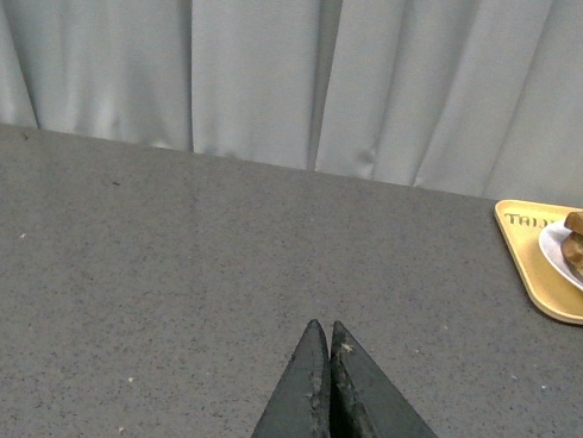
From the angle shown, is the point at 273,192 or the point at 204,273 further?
the point at 273,192

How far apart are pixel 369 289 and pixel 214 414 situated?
212 millimetres

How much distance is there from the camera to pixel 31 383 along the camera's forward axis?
34.8cm

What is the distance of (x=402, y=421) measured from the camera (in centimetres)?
6.8

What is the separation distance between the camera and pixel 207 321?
1.389ft

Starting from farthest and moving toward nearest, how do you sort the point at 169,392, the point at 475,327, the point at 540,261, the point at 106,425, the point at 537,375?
1. the point at 540,261
2. the point at 475,327
3. the point at 537,375
4. the point at 169,392
5. the point at 106,425

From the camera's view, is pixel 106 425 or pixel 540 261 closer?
pixel 106 425

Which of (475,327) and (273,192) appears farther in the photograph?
(273,192)

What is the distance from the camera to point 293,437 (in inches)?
2.51

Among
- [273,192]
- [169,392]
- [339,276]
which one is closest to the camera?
[169,392]

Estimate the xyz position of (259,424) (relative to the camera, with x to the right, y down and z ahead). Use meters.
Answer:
(-0.005, 0.029, 0.066)

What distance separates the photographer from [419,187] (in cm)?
69.0

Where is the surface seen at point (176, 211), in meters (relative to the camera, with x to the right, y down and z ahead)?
(-0.141, -0.009, 0.580)

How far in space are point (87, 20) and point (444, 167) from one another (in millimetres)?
519

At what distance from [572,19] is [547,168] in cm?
18.1

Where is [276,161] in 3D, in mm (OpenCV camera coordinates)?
(-22, -83, 696)

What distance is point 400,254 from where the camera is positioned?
1.794 feet

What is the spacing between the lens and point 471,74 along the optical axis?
58.0 centimetres

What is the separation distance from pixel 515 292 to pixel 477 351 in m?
0.12

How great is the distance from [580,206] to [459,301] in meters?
0.30

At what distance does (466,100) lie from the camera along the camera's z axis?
1.959 feet

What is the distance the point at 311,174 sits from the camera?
0.69 metres

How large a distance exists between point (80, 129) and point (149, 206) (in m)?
0.25
